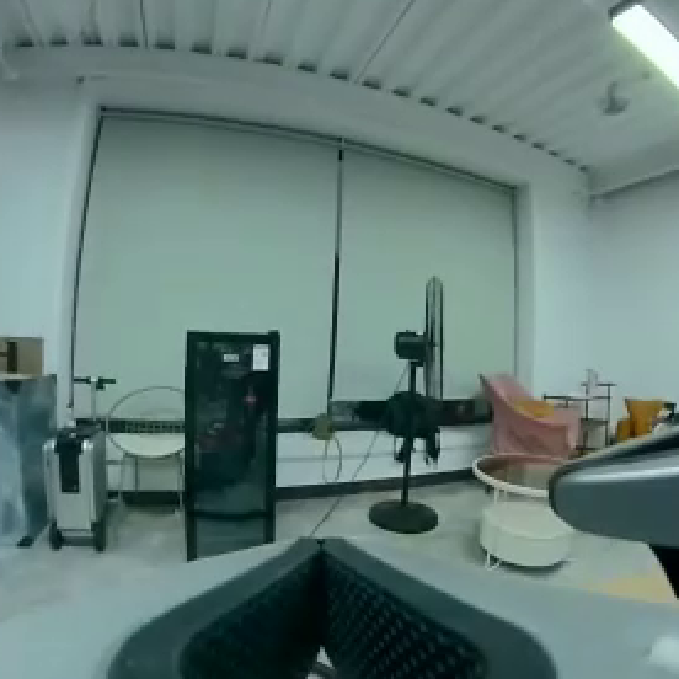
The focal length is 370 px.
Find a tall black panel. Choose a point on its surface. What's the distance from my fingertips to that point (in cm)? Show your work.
Where the fingertips would meet: at (343, 526), depth ≈ 11.0 cm
Tall black panel: at (232, 439), depth ≈ 152.9 cm
Forward = object depth − fingertip depth = 152.9 − 11.0 = 141.9 cm
Right of the fingertips ≈ -37.1 cm
Down from the fingertips ≈ 29.9 cm
Distance = √(forward² + right² + down²) = √(141.9² + (-37.1)² + 29.9²) = 149.7 cm
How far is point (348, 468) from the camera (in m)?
2.559
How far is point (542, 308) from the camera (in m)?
3.078
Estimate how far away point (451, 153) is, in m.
2.824
